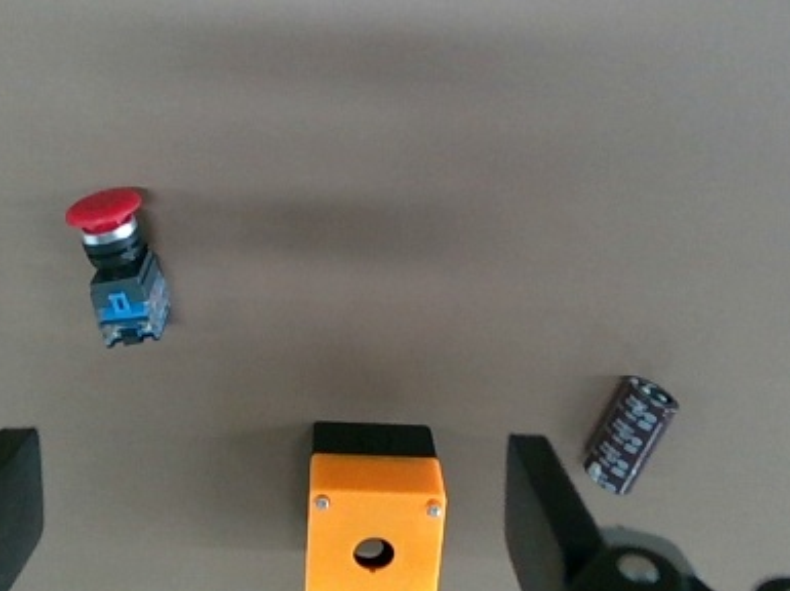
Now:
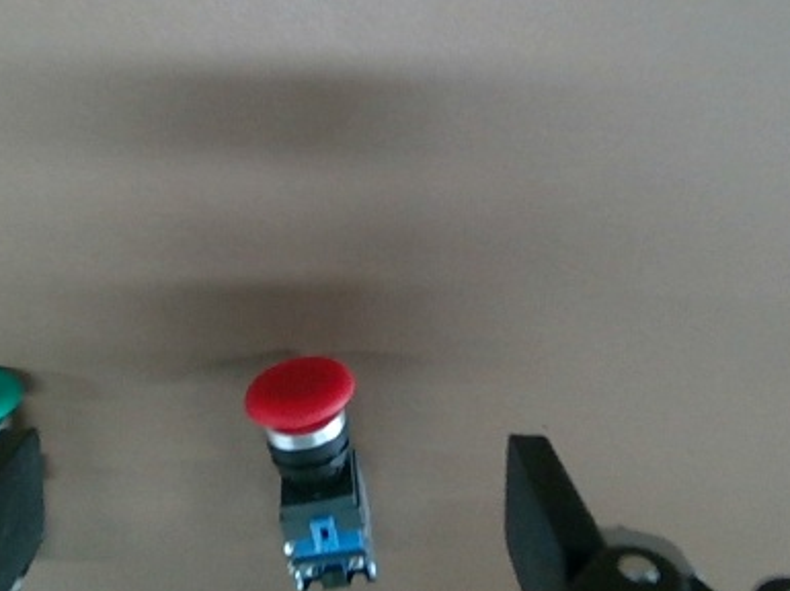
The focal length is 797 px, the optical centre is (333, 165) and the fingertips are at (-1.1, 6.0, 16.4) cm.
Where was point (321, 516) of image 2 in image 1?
[116, 291]
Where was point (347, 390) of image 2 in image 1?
[136, 204]
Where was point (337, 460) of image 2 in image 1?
[128, 253]
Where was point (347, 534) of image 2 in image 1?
[136, 304]
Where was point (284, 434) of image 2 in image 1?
[90, 233]
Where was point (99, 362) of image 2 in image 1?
out of view
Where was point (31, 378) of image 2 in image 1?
out of view
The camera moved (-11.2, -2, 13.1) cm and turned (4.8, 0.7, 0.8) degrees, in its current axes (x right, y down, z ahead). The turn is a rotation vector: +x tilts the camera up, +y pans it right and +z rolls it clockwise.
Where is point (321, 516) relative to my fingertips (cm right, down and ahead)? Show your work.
In image 1: (116, 291)
Lens distortion: small
Without the rotation = (116, 291) rotated by (-4.8, -0.7, -0.8) degrees = (104, 364)
Parallax in x = 104 − 321 = -217 px
Pixels from centre = 104 − 333 = -229 px
Depth = (focal length × move right − pixels from centre × move ahead) / parallax = (797 × (-11.2) − (-229) × 13.1) / (-217) = (-8926.4 − (-2999.9)) / (-217) = -5926.5 / (-217) = 27.3 cm
Right of the camera = (x − centre x) × depth / focal length = (321 − 333) × 27.3 / 797 = -0.4 cm
Down from the camera = (y − centre y) × depth / focal length = (516 − 165) × 27.3 / 797 = 12.0 cm
From the fingertips = (right, down, depth) − fingertips = (-0.4, 12.0, 27.3) − (-1.1, 6.0, 16.4) = (0.7, 6.0, 10.9) cm
If I closed now, would that point be between the fingertips? no
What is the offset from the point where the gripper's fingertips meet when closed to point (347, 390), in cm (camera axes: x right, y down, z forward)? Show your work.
In image 1: (136, 204)
Lens distortion: small
Without the rotation = (136, 204) rotated by (-4.8, -0.7, -0.8) degrees = (125, 274)
Parallax in x = 125 − 347 = -222 px
Pixels from centre = 125 − 333 = -208 px
Depth = (focal length × move right − pixels from centre × move ahead) / parallax = (797 × (-11.2) − (-208) × 13.1) / (-222) = (-8926.4 − (-2724.8)) / (-222) = -6201.6 / (-222) = 27.9 cm
Right of the camera = (x − centre x) × depth / focal length = (347 − 333) × 27.9 / 797 = 0.5 cm
Down from the camera = (y − centre y) × depth / focal length = (390 − 165) × 27.9 / 797 = 7.9 cm
From the fingertips = (right, down, depth) − fingertips = (0.5, 7.9, 27.9) − (-1.1, 6.0, 16.4) = (1.6, 1.9, 11.5) cm
If I closed now, would that point be between the fingertips? no
